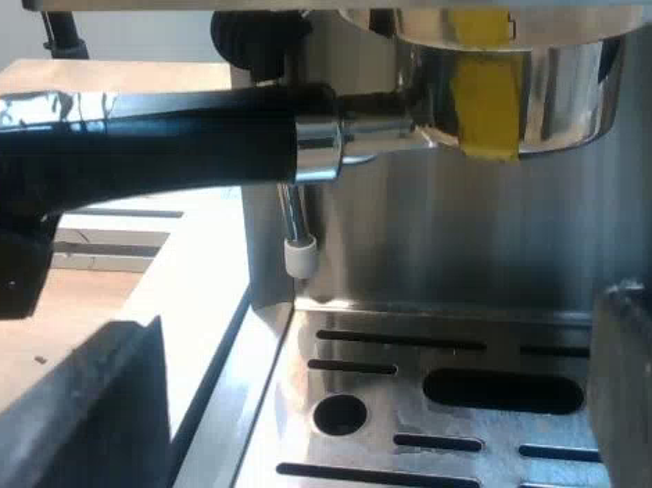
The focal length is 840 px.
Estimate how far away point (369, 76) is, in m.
0.29
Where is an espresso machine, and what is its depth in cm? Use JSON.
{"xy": [502, 128], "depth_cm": 21.5}
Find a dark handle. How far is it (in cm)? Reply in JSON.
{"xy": [56, 162], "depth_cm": 19.6}
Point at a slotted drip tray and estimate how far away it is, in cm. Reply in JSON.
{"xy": [416, 401], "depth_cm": 30.2}
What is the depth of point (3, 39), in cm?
140.1
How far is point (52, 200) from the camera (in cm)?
20.0
